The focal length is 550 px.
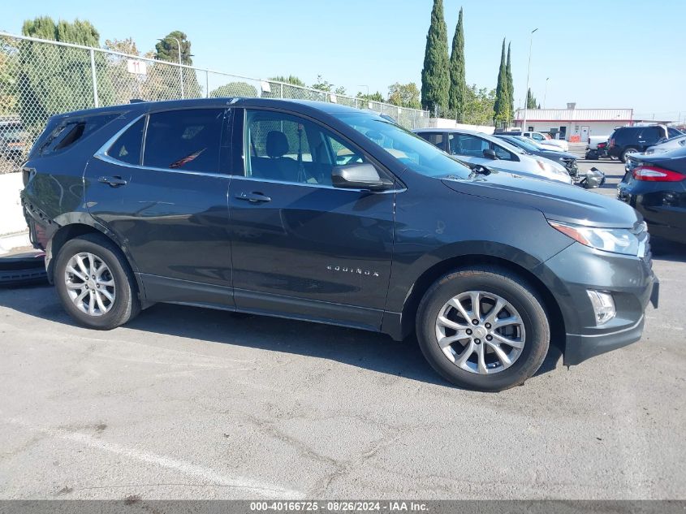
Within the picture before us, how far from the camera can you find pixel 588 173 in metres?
9.62

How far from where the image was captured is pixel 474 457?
9.57 ft

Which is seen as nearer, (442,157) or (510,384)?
(510,384)

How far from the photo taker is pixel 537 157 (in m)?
11.1

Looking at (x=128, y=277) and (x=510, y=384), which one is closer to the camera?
(x=510, y=384)

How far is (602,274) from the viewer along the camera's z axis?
10.9 ft

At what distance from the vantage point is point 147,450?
9.80 ft

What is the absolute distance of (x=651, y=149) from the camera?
8852mm

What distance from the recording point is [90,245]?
454 cm

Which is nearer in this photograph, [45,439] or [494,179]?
[45,439]

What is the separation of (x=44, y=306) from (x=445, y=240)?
13.4 ft

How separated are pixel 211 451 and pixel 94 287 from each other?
2.29 metres

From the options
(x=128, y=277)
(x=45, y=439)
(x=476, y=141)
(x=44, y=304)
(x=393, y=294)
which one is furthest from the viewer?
(x=476, y=141)

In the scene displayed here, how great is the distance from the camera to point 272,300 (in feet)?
13.3

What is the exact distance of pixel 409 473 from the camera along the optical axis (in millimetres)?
2783

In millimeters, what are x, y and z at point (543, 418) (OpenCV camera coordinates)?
(1210, 975, 3293)

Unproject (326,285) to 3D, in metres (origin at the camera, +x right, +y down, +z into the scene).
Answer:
(-0.11, 0.20, 3.86)

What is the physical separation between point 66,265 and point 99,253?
0.40 meters

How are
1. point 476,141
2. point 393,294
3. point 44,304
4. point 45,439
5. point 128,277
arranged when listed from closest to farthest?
1. point 45,439
2. point 393,294
3. point 128,277
4. point 44,304
5. point 476,141

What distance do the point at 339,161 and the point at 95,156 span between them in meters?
2.15

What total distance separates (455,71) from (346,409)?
53.4 m

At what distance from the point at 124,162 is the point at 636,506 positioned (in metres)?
4.17

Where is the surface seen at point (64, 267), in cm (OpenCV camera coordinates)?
(-239, 9, 469)
